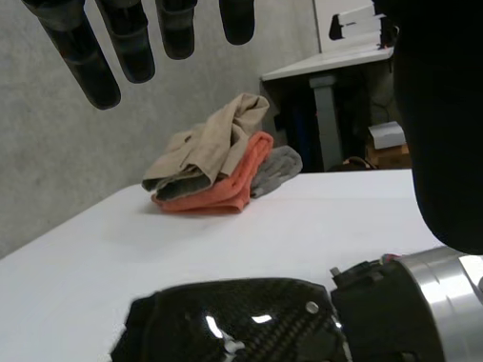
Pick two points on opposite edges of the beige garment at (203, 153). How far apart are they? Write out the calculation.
Real span ≈ 25.4 cm
Edges: (146, 189), (261, 118)
Span in the image = sqrt((261 - 146)^2 + (189 - 118)^2) = 135 px
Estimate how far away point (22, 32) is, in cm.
75.4
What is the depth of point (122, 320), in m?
0.439
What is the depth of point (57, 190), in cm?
82.2
